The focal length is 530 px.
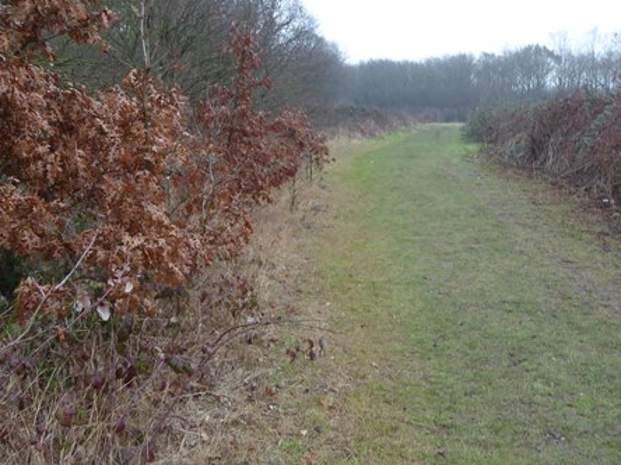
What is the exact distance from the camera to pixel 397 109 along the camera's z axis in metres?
68.8

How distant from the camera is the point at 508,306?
6.23m

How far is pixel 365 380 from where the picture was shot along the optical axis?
15.3 feet

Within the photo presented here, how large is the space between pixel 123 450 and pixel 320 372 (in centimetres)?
211

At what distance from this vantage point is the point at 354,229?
1011cm

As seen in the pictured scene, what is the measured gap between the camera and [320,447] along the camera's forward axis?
3719 mm

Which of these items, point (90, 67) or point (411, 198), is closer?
point (90, 67)

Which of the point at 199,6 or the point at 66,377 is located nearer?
the point at 66,377

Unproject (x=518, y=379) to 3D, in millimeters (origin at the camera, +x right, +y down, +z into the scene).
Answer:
(1793, 1271, 4638)

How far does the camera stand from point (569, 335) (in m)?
5.43

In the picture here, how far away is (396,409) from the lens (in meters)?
4.20

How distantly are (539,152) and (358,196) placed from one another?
264 inches

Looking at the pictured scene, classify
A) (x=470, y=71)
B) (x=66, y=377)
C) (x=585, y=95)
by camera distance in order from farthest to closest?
(x=470, y=71) → (x=585, y=95) → (x=66, y=377)

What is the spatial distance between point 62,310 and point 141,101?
1730 millimetres

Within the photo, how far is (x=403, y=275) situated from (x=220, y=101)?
12.8ft

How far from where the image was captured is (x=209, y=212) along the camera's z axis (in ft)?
18.2

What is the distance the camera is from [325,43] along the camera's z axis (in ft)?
120

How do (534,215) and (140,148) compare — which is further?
(534,215)

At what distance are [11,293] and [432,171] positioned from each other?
1475 cm

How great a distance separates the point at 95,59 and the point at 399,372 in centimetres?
653

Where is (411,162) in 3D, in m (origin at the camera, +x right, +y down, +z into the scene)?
(3.66, -2.54, 19.28)

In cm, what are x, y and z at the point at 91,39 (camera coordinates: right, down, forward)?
(-160, -141, 379)

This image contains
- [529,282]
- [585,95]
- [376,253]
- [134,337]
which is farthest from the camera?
[585,95]
